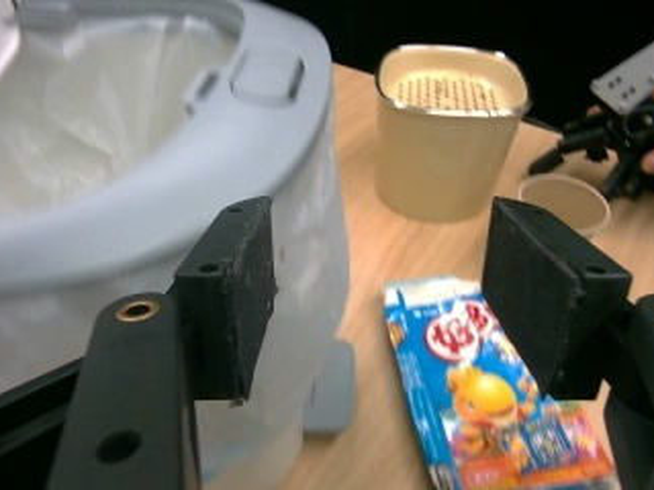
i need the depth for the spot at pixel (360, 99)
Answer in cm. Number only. 65.1
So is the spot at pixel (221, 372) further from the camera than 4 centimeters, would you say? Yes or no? Yes.
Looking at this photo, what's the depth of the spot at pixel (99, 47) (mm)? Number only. 228
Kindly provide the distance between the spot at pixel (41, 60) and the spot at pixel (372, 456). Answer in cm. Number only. 30.1
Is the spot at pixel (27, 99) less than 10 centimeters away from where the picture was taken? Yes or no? No.
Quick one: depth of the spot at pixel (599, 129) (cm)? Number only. 45.8
